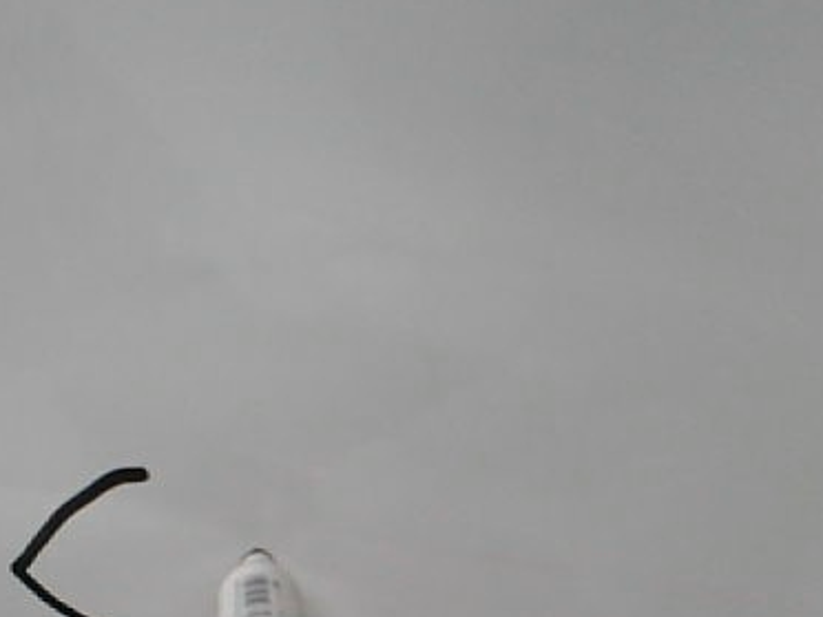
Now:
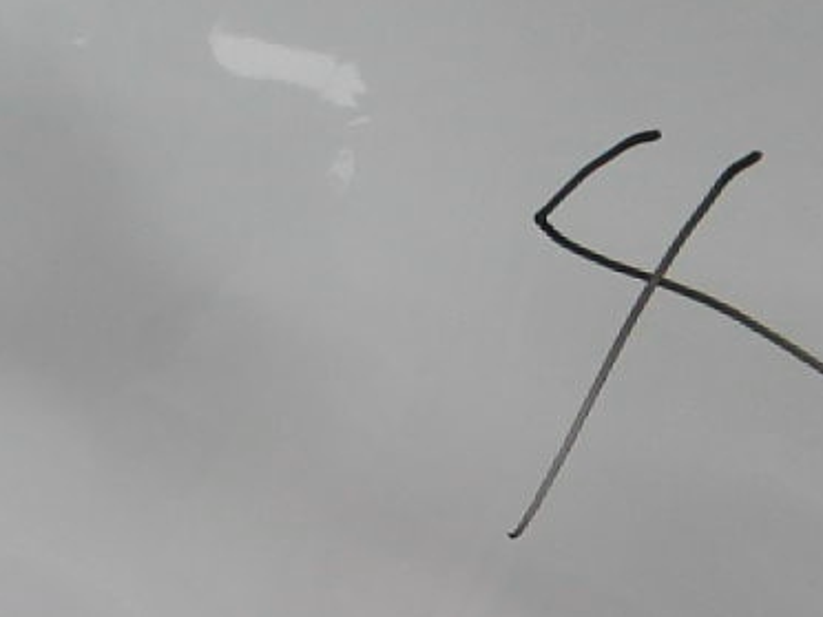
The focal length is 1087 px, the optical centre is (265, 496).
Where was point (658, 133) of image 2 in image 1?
[144, 472]
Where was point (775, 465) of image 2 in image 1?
out of view
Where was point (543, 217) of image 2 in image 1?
[22, 569]
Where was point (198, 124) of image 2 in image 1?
out of view
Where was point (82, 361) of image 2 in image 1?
out of view
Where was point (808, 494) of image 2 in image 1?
out of view
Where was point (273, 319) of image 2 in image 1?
out of view
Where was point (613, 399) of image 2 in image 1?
out of view
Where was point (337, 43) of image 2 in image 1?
out of view
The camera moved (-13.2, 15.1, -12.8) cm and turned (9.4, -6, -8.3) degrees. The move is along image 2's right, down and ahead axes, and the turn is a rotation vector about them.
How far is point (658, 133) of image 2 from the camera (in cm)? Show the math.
In image 1: (144, 472)
Lens distortion: small
Without the rotation = (144, 472) rotated by (-9.4, 6, 8.3) degrees = (249, 641)
Disparity in y = 641 - 133 = 508 px
Pixels from centre = 641 - 496 = 145 px
Depth = (focal length * move down - pixels from centre * move ahead) / disparity = (1087 * 15.1 - 145 * (-12.8)) / 508 = (16413.7 - (-1856)) / 508 = 18269.7 / 508 = 36.0 cm
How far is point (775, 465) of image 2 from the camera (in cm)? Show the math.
In image 1: out of view, so can't triangulate
Estimated depth: about 35.8 cm
